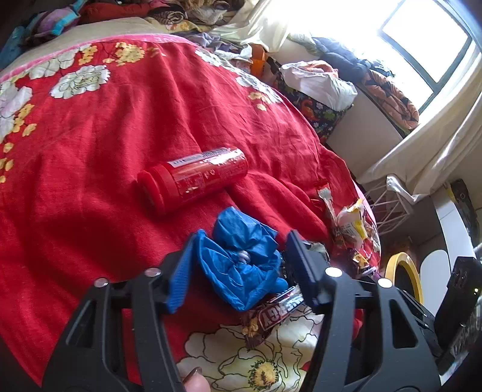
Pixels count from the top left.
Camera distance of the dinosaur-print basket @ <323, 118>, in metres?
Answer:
0.970 m.
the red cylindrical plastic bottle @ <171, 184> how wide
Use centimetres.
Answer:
3.1 cm.
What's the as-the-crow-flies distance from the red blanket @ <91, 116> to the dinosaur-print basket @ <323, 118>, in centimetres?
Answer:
111.8 cm.
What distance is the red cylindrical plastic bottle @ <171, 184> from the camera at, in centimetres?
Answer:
11.4 cm.
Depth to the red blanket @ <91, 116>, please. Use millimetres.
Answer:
141 mm.
